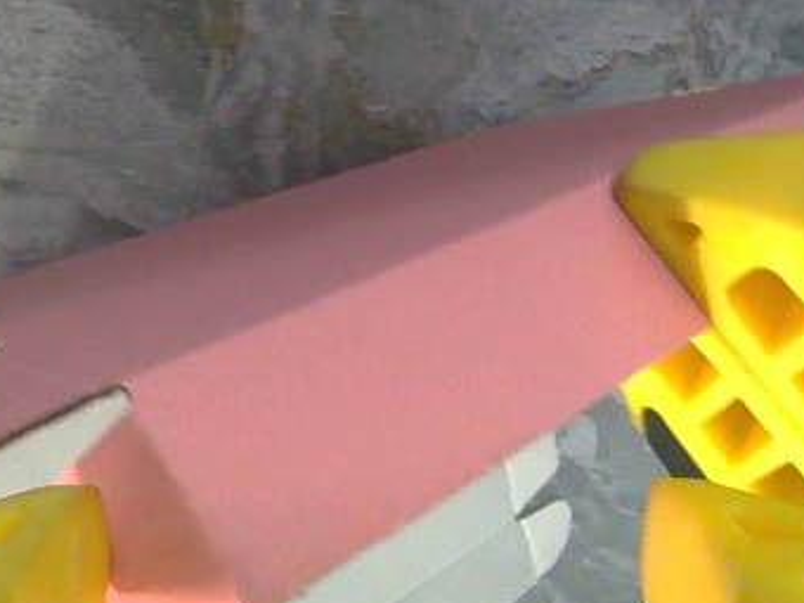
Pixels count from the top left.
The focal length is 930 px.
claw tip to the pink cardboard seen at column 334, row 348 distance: 0.8 inches
